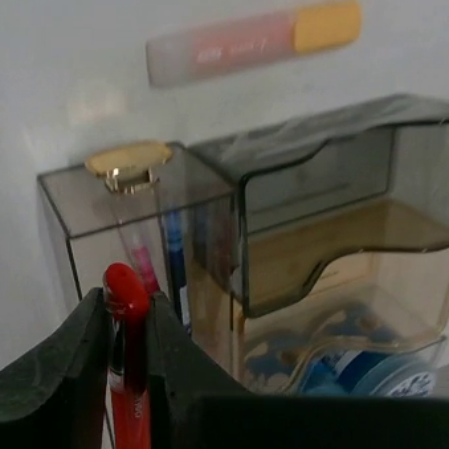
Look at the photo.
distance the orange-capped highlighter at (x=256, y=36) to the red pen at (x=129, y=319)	0.186m.
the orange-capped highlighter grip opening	0.025m.
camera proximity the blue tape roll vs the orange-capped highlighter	The orange-capped highlighter.
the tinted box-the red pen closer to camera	The red pen.
